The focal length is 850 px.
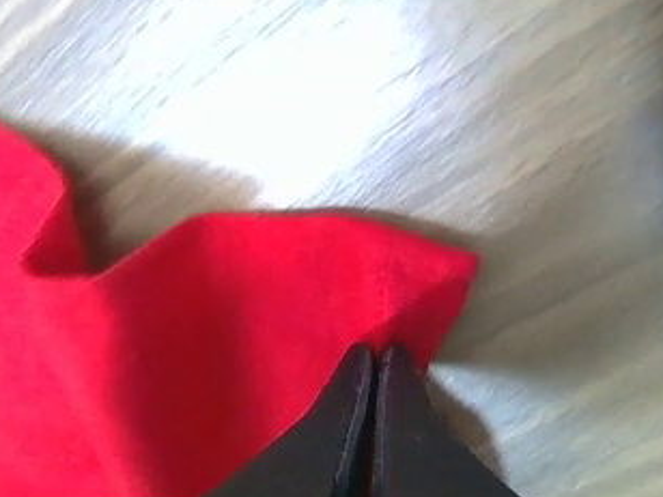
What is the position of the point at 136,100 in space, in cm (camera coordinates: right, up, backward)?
(-3.4, 2.6, -15.3)

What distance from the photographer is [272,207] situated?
5.99 inches

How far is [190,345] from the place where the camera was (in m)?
0.159

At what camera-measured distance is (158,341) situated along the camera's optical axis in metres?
0.157

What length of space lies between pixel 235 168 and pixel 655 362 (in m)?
0.080

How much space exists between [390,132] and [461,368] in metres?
0.045

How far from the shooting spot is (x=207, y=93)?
148 mm

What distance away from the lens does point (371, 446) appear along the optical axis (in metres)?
0.106

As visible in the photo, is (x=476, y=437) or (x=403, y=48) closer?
(x=403, y=48)

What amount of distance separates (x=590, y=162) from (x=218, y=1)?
6.7 cm

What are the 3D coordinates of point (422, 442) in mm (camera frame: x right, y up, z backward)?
(11, -23, -99)

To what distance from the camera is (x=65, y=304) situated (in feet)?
0.507

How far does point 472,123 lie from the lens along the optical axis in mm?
136

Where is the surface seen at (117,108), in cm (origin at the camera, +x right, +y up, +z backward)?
(-3.8, 2.5, -15.5)

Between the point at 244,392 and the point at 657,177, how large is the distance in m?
0.085

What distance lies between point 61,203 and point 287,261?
0.043 meters

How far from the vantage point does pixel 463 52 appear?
0.133 meters

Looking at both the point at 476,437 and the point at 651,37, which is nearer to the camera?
the point at 651,37

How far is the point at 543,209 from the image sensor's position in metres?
0.137

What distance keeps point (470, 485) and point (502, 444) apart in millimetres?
72

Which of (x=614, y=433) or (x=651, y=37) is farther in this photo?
(x=614, y=433)
